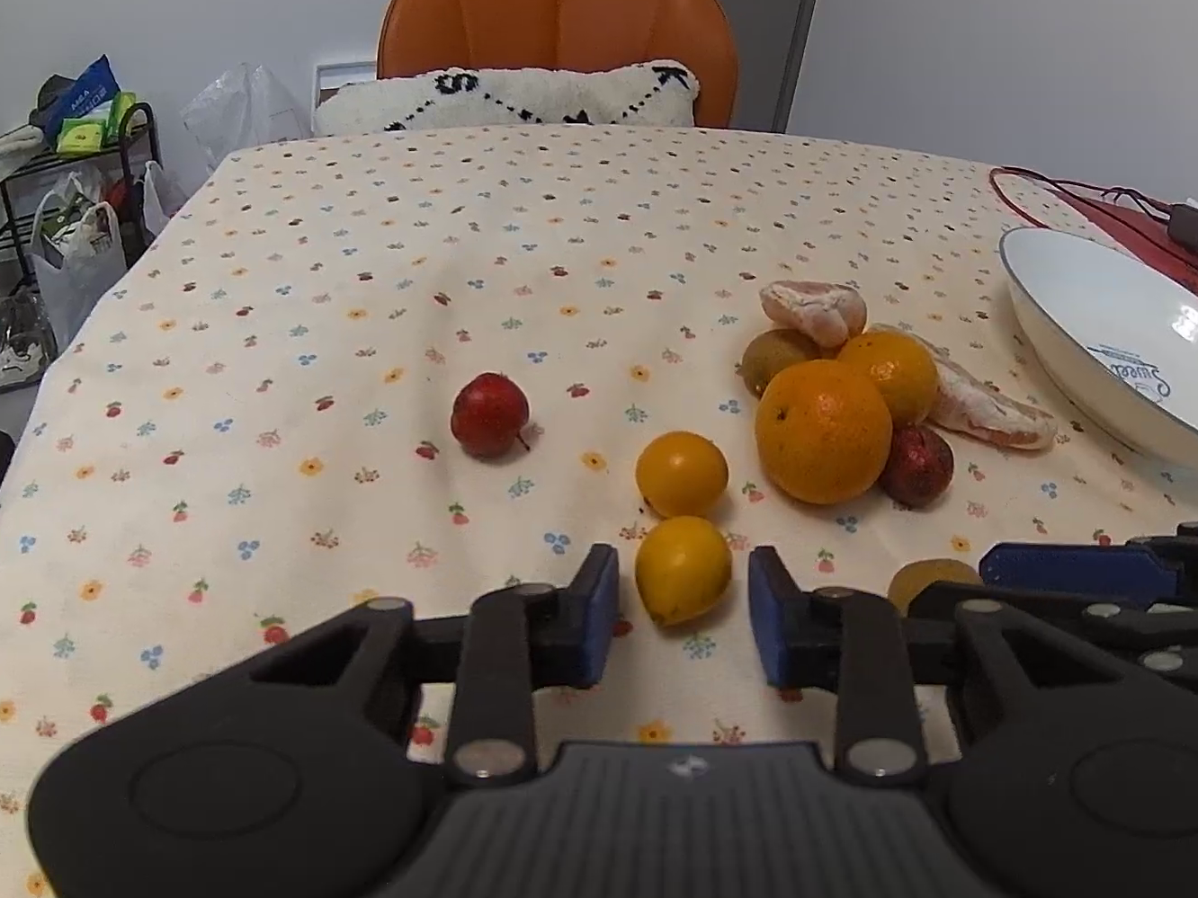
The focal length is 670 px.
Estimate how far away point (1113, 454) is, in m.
0.252
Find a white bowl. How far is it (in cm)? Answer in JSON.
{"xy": [1137, 343], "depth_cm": 33.2}
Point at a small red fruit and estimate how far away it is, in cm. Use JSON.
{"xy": [489, 415], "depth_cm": 18.7}
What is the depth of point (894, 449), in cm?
20.6
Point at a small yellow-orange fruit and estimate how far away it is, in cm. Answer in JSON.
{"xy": [683, 570], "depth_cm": 15.5}
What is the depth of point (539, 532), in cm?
17.7
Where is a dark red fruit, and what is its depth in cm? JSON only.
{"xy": [916, 465], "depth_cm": 20.1}
